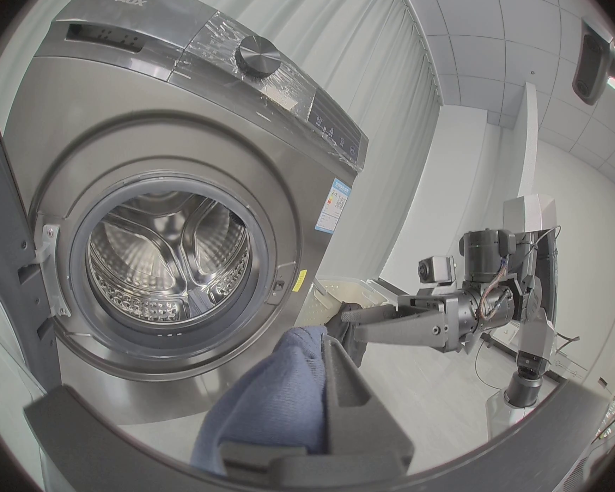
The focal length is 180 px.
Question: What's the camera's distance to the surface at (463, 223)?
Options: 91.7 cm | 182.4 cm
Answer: 182.4 cm

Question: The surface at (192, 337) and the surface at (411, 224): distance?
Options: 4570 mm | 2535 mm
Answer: 2535 mm

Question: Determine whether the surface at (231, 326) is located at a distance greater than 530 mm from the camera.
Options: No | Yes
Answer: No

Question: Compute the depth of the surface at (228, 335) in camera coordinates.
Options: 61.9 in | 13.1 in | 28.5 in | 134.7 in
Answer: 13.1 in

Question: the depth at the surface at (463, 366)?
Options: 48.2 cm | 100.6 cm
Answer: 100.6 cm

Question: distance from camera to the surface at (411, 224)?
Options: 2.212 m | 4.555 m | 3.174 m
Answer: 2.212 m

